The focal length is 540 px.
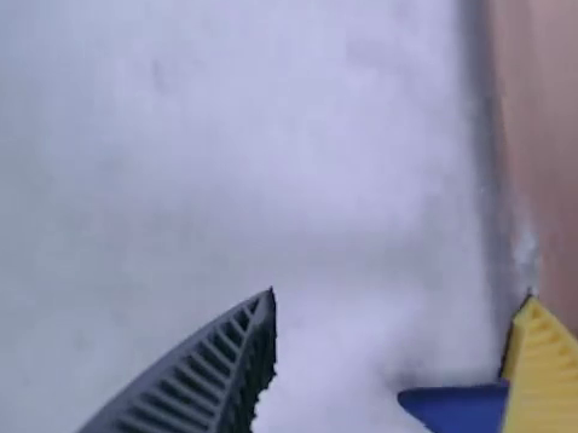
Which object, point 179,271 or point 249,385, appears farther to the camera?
point 179,271

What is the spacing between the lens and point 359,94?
13.8 cm

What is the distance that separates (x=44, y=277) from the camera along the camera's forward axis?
15.3 cm

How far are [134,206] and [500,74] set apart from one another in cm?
10.0

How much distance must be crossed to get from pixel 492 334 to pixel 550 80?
66 mm

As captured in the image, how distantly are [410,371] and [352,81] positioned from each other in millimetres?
78

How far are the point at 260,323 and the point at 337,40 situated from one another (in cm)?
7.3

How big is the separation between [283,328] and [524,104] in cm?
8.4

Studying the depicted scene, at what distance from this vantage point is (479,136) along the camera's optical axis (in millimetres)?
136

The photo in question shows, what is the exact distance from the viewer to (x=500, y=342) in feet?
0.467

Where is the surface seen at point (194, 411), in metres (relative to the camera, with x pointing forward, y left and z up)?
(0.090, 0.015, -0.032)

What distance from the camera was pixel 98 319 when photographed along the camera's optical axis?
6.02 inches

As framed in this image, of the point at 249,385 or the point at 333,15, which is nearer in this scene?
the point at 249,385

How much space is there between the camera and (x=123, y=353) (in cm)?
15.3

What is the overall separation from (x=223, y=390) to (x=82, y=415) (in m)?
0.083

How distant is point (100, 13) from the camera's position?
0.465 ft

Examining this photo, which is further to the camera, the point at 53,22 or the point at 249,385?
the point at 53,22

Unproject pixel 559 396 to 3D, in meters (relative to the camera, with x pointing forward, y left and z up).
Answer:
(0.092, -0.046, -0.030)

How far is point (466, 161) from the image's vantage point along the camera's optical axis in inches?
5.40

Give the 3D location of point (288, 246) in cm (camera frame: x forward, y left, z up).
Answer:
(14.5, 0.0, -0.8)

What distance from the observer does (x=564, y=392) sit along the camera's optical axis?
9.2cm
